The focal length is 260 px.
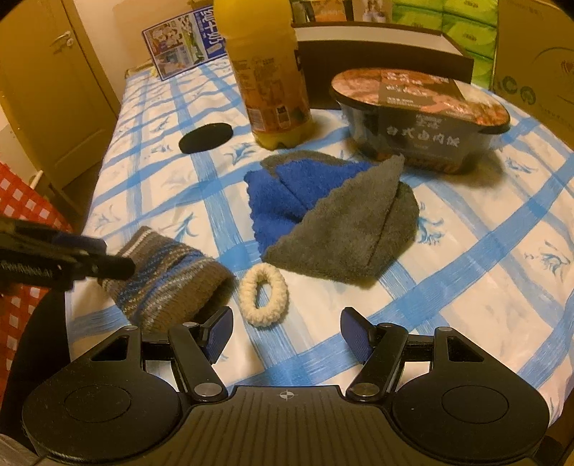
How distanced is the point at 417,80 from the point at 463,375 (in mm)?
319

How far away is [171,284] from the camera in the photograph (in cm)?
20.8

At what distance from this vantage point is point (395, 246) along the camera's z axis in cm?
20.6

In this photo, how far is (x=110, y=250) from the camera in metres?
0.282

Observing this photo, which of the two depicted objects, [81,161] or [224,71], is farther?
[81,161]

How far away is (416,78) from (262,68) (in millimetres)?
184

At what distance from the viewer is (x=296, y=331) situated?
0.196 m

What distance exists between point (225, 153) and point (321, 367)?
301mm

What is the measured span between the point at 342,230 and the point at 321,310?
0.066m

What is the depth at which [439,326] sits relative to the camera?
17.6cm

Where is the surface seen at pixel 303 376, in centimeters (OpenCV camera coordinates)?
(1.2, 9.1, 17.5)

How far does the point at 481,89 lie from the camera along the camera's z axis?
1.271 ft

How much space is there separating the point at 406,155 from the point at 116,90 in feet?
6.029

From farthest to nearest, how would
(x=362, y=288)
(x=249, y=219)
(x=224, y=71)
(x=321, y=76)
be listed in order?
(x=224, y=71)
(x=321, y=76)
(x=249, y=219)
(x=362, y=288)

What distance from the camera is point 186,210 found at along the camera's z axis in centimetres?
29.7

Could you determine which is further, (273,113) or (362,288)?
(273,113)

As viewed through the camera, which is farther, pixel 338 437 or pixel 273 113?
pixel 273 113

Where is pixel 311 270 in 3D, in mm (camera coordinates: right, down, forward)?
(21, 18, 218)

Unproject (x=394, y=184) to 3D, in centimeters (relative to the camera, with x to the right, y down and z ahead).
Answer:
(9.3, -5.4, 21.3)

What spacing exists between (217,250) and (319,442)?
0.227 meters

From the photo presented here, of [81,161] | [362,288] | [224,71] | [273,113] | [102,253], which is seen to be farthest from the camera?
[81,161]

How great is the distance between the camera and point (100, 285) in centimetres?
24.2

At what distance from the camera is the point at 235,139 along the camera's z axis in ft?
1.224
